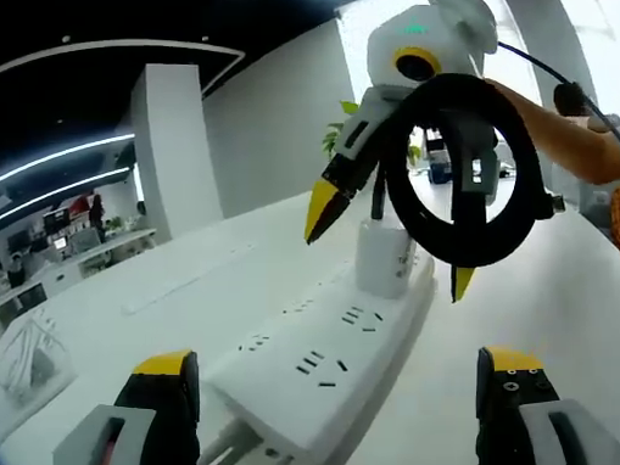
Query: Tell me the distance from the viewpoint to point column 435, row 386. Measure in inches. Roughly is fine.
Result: 4 inches or so.
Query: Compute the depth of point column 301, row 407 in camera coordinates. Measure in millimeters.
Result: It's about 96 millimeters away.
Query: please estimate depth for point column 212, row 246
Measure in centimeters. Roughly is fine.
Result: Looks like 61 centimeters.
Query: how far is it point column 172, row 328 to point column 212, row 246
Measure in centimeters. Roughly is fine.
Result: ~38 centimeters
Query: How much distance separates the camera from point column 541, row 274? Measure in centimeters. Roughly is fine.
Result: About 17 centimeters.
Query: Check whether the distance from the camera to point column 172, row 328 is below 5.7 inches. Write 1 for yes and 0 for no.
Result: 0
